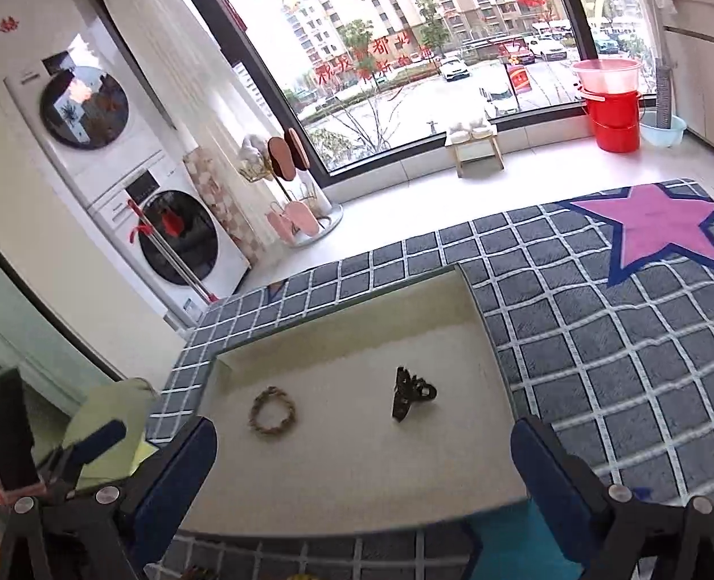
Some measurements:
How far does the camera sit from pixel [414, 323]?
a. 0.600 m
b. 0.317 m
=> b
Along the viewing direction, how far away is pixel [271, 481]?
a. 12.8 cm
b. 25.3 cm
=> b
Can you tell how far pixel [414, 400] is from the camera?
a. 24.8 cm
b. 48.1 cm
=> a
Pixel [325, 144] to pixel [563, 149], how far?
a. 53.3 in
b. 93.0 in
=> a
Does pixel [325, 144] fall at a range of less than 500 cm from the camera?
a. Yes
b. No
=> a
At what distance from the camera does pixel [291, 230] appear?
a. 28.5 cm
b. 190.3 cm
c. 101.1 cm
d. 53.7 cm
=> b
